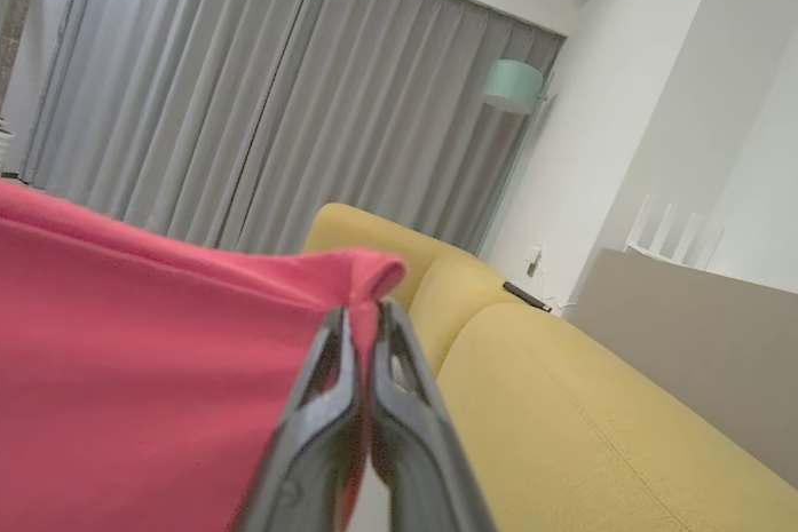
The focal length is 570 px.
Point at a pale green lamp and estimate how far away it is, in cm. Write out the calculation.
Location: (513, 84)
Opposite edges: (489, 77), (542, 98)
Apparent size = √((542 − 489)² + (98 − 77)²) = 57 px
Real size ≈ 29.0 cm
Depth = focal length × real size / apparent size = 570 × 29.0 / 57 = 290.0 cm
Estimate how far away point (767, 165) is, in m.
1.392
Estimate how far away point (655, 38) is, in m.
1.757
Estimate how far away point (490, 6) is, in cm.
327.1
